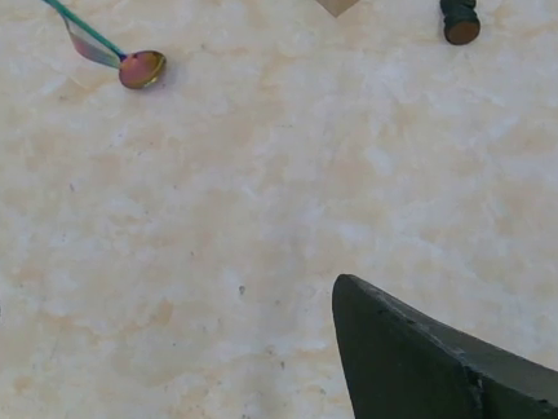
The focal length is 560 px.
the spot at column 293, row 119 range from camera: 43.0 centimeters
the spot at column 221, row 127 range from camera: 43.1 centimeters
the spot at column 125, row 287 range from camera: 38.9 centimeters
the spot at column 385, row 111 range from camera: 42.9 centimeters
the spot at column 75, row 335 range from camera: 37.8 centimeters
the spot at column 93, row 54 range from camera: 46.0 centimeters
